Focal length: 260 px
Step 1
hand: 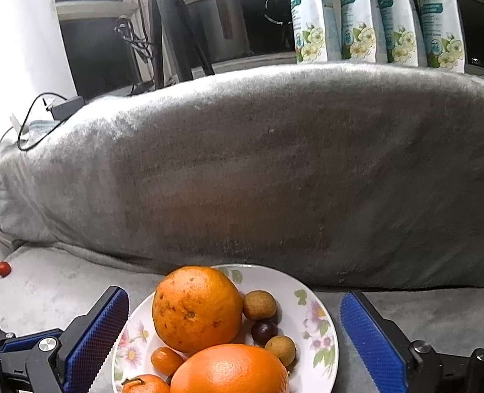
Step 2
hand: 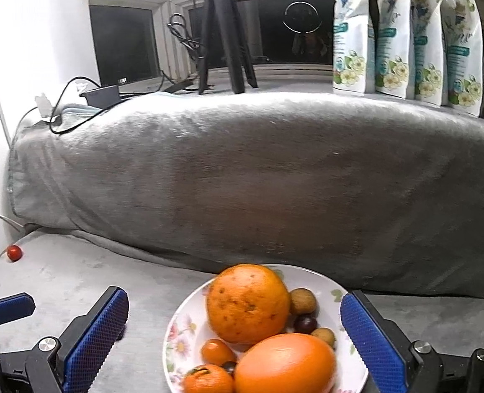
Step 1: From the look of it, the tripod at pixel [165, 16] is twenty-five centimetres from the camera.
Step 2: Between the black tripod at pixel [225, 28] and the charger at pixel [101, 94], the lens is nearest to the black tripod.
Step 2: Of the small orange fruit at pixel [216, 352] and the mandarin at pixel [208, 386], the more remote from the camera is the small orange fruit.
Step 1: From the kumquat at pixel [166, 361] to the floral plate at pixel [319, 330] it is twelve centimetres.
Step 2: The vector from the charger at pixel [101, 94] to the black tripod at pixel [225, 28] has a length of twenty-four centimetres.
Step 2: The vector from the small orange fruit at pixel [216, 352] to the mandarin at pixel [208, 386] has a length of five centimetres.
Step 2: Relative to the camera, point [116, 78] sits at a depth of seventy-three centimetres.
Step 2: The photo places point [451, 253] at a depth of twenty centimetres.
